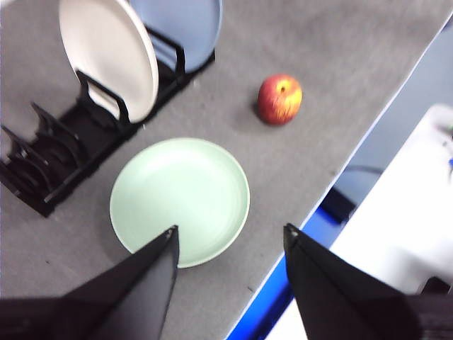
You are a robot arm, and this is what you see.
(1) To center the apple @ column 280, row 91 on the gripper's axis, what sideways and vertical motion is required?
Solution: right 77 millimeters, up 11 millimeters
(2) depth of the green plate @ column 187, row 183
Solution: 495 millimeters
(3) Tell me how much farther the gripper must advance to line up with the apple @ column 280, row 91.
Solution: 401 millimeters
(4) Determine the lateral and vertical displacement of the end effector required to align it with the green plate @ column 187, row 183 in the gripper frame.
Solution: left 68 millimeters, down 121 millimeters
